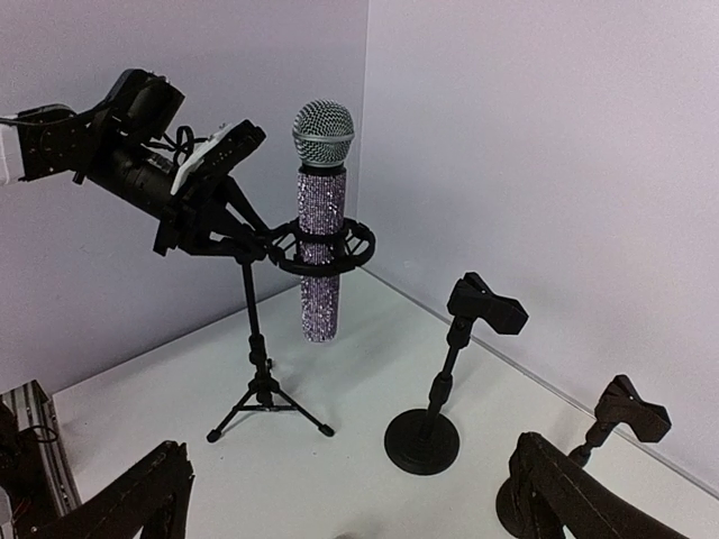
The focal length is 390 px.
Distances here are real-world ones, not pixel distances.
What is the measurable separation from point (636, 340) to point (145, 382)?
0.803m

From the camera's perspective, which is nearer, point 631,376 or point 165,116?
point 165,116

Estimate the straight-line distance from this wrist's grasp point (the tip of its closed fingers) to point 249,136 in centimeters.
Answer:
26.7

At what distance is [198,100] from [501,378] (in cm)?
67.9

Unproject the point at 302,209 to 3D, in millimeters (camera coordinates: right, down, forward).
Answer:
(-42, -53, 330)

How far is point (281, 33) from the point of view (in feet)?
1.810

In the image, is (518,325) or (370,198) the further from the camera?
(370,198)

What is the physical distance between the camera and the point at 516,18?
1.479ft

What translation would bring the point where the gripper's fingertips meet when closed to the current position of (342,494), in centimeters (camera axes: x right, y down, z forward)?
(-1.2, 24.1, 35.4)

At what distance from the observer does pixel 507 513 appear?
1.344 feet

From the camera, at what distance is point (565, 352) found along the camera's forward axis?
591 millimetres

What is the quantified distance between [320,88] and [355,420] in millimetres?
575

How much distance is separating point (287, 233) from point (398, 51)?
482 mm

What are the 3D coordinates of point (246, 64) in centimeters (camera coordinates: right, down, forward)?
(-16.8, -32.8, 54.2)

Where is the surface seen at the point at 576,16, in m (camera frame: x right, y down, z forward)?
(0.306, -0.346, 0.385)

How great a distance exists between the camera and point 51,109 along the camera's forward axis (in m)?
0.248

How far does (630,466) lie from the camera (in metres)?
0.454

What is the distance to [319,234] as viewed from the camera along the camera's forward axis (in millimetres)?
335

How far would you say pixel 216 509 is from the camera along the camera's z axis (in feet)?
1.351

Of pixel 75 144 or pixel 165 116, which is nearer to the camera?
pixel 75 144

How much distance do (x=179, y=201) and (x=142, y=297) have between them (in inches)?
14.24

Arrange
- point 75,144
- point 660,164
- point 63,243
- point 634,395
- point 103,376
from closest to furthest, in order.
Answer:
1. point 75,144
2. point 634,395
3. point 660,164
4. point 63,243
5. point 103,376

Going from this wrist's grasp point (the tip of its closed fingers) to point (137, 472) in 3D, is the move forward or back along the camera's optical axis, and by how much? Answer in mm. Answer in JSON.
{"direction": "back", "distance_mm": 22}

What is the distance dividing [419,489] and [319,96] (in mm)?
667

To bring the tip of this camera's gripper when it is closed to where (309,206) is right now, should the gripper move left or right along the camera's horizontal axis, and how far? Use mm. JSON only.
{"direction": "left", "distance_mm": 35}

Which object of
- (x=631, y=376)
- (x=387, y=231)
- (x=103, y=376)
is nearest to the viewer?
(x=631, y=376)

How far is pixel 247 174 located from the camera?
642 mm
